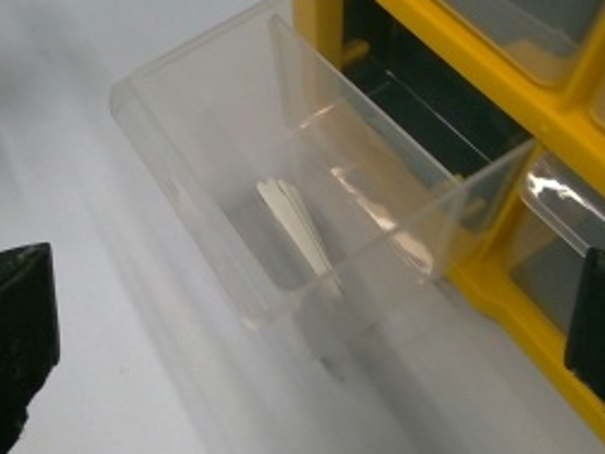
What's the distance to the drawer at [291, 186] from the camera position? Maybe 0.288m.
Judging from the image, how far is pixel [332, 339] from pixel [56, 166]? About 0.204m.
Depth reading at pixel [118, 171]? 0.305m.
If I'm looking through this camera, how far away is pixel [135, 87]? It's roughly 0.200m from the lens.
If I'm looking through this camera, how far away is pixel [411, 145]? The camera is 0.185m from pixel [411, 145].
